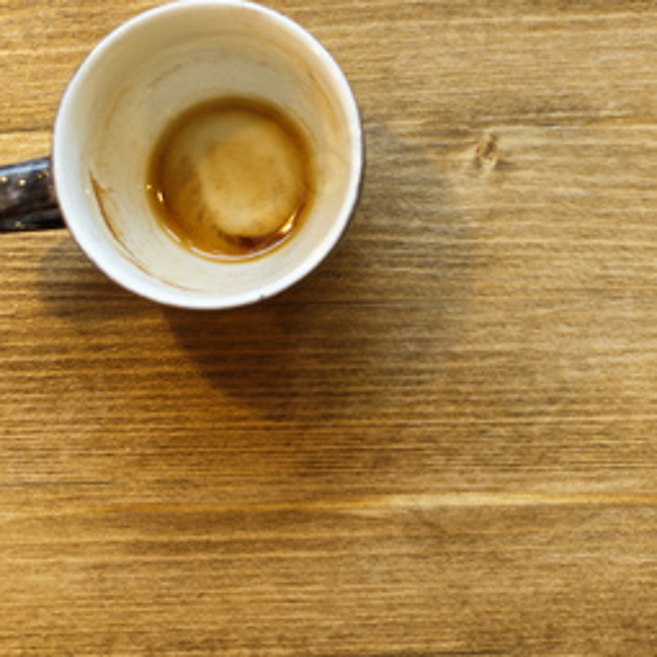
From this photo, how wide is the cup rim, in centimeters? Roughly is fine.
About 7 cm
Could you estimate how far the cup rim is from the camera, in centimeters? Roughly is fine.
About 33 cm
